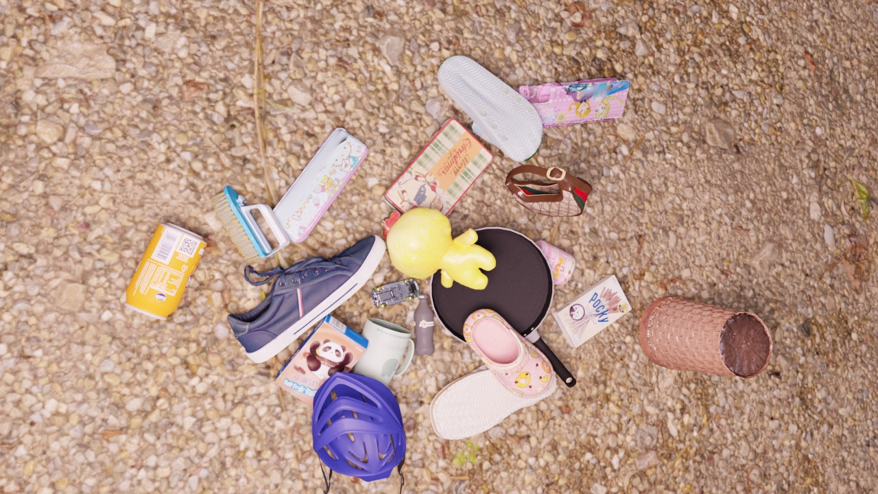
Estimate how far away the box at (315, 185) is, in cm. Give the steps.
Opposite edges: (356, 138), (285, 231)
Real span across the view ≈ 20.5 cm
Apparent span = sqrt((356 - 285)^2 + (231 - 138)^2) = 117 px
Focal length ≈ 630 px
Distance = focal length * real span / apparent span = 630 * 20.5 / 117 = 110.4 cm
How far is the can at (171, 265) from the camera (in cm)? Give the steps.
Opposite edges: (184, 228), (142, 313)
Real span across the view ≈ 15.0 cm
Apparent span = sqrt((184 - 142)^2 + (313 - 228)^2) = 95 px
Distance = focal length * real span / apparent span = 630 * 15.0 / 95 = 99.5 cm
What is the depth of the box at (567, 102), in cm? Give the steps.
Opposite edges: (518, 92), (629, 82)
Real span across the view ≈ 21.8 cm
Apparent span = sqrt((629 - 518)^2 + (92 - 82)^2) = 111 px
Distance = focal length * real span / apparent span = 630 * 21.8 / 111 = 123.7 cm
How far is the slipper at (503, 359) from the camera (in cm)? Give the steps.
Opposite edges: (469, 315), (545, 392)
Real span across the view ≈ 19.2 cm
Apparent span = sqrt((545 - 469)^2 + (392 - 315)^2) = 108 px
Distance = focal length * real span / apparent span = 630 * 19.2 / 108 = 112.0 cm
